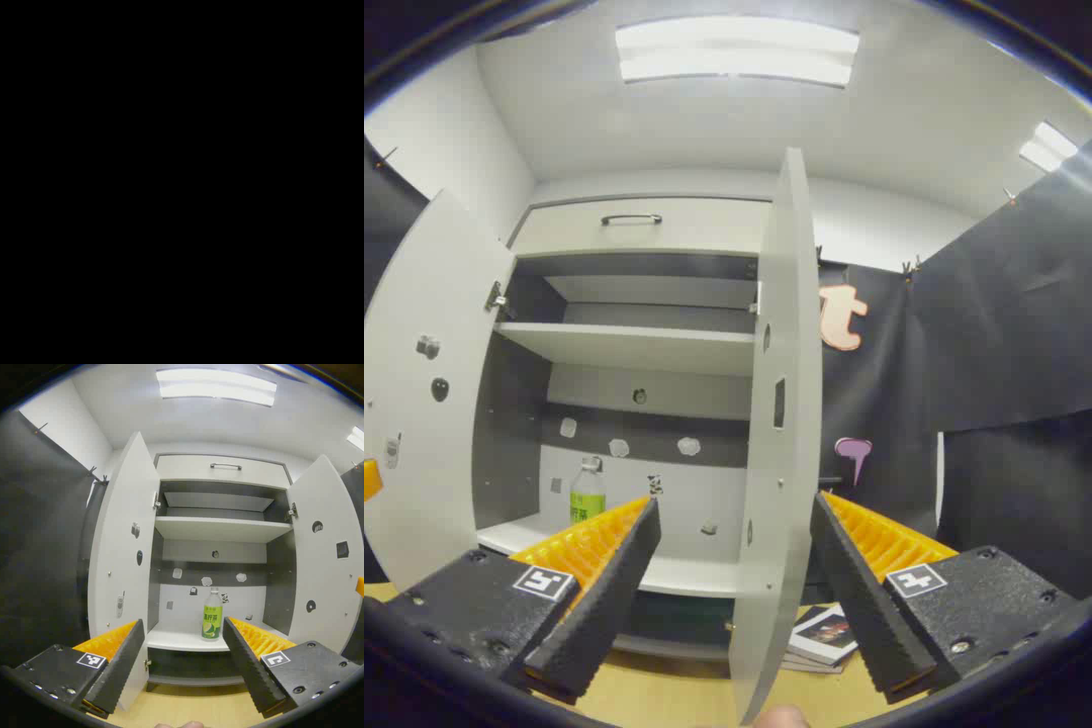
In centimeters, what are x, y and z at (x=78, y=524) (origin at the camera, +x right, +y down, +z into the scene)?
(-68.3, -16.7, 90.3)

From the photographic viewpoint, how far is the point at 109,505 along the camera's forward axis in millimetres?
214

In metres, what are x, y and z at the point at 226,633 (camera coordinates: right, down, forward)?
(0.043, 0.095, 0.131)

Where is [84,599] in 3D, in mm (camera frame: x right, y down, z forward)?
(-662, 404, 891)

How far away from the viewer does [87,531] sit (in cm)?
98.2

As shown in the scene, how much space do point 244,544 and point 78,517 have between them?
1.014 meters

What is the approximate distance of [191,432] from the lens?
5.073ft

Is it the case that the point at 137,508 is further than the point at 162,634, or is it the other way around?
the point at 162,634

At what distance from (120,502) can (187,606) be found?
0.564 metres

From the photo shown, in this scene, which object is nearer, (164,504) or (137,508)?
(137,508)

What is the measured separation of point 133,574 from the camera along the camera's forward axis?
320 mm

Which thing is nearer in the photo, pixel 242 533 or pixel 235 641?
pixel 235 641

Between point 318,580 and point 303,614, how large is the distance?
12.1 centimetres

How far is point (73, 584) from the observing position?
2.707 ft

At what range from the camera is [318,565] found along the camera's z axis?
305mm

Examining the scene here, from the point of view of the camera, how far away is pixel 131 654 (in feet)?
0.314

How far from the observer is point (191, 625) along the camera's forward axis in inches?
24.44

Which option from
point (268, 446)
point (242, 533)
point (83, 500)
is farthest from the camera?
point (268, 446)

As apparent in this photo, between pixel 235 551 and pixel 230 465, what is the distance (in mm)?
413

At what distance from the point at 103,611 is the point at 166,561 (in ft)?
1.640

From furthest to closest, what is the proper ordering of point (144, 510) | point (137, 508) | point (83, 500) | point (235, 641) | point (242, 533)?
point (83, 500) → point (242, 533) → point (144, 510) → point (137, 508) → point (235, 641)

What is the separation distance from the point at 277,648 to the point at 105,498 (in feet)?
0.912

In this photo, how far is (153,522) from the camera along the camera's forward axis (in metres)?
0.456
